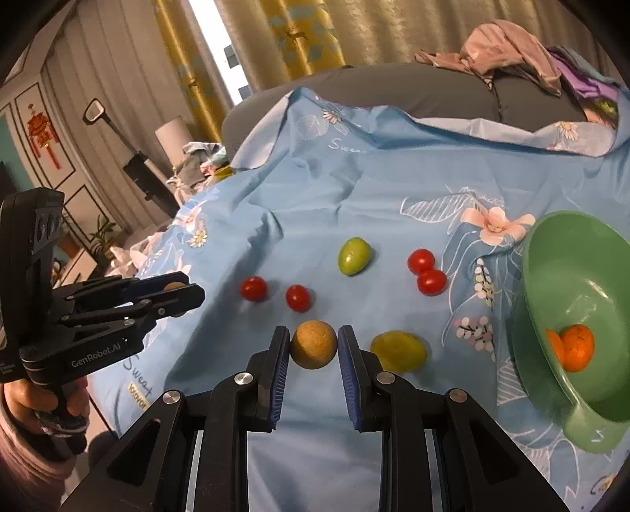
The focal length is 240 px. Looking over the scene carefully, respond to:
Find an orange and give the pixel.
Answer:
(577,347)

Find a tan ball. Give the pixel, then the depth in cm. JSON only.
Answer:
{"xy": [314, 344], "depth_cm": 11.1}

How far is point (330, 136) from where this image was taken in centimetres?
51.3

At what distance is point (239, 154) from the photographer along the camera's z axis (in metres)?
0.61

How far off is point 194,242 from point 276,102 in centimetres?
42.5

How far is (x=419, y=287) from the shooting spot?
22.3 cm

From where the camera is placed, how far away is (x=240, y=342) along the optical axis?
0.817ft

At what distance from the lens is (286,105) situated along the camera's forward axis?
1.616 ft

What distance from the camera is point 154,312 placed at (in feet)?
0.43

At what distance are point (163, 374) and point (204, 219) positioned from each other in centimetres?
29.7

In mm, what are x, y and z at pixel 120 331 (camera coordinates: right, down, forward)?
(-99, 31, 93)

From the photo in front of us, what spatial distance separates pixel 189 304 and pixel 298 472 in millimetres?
148

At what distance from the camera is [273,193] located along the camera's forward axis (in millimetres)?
457

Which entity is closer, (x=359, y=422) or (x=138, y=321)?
(x=359, y=422)

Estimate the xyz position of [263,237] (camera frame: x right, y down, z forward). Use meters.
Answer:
(-0.072, -0.047, 0.337)

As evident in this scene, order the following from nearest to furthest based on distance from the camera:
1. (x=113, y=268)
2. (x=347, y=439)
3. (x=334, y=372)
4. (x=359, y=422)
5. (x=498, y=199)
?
1. (x=359, y=422)
2. (x=347, y=439)
3. (x=334, y=372)
4. (x=498, y=199)
5. (x=113, y=268)

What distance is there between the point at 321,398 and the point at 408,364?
0.08 m

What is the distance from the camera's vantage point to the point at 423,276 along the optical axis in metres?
0.22

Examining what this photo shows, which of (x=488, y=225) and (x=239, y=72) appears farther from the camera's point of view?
(x=239, y=72)
